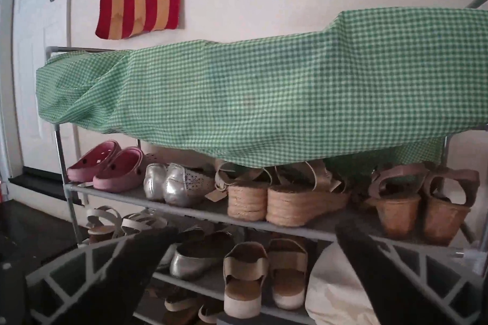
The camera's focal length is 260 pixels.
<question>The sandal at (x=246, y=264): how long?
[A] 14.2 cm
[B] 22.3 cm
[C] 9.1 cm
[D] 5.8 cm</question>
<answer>A</answer>
